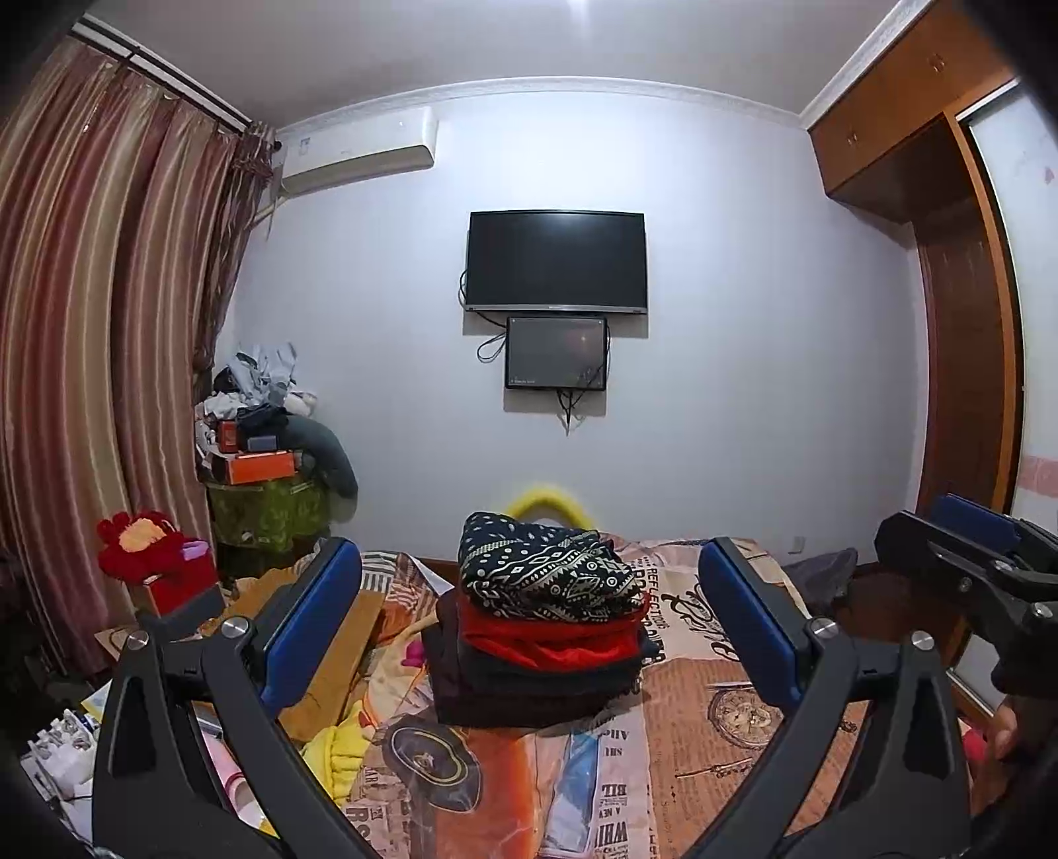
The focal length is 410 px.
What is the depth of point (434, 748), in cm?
35.9
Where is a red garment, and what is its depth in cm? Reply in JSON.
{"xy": [548, 637], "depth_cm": 40.9}
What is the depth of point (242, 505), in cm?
127.0
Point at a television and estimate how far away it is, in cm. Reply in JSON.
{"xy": [555, 261], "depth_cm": 150.7}
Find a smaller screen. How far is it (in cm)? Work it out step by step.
Location: (555, 353)
Edge pixels: (504, 355), (608, 355)
Size in the image = 608 − 504 = 104 px
Physical size ≈ 39.9 cm
Depth = focal length × physical size / size in the image = 410 × 39.9 / 104 = 157.3 cm
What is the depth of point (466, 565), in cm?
42.3
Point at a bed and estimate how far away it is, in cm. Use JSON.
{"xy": [720, 734], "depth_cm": 35.9}
